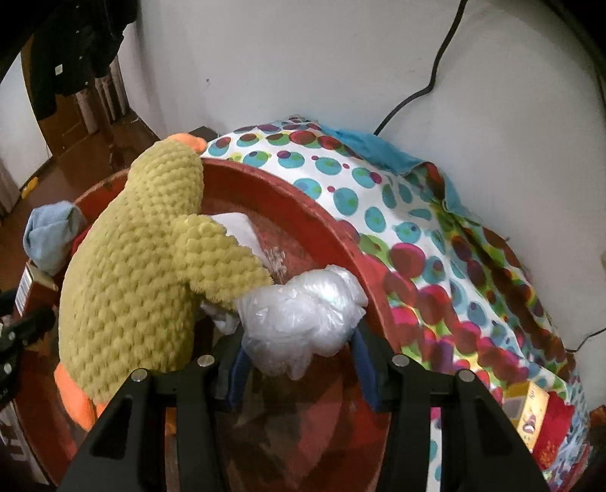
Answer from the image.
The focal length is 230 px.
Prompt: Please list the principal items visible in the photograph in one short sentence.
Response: The view contains a yellow plush toy, a bundle of white plastic, a round red container, a spotted cloth, a blue cloth, a small yellow box, dark hanging clothing and black cables.

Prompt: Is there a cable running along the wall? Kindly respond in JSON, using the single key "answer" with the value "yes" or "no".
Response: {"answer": "yes"}

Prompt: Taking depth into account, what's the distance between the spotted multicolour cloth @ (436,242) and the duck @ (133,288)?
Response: 220 mm

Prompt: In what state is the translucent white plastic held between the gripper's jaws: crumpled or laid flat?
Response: Crumpled into a bundle

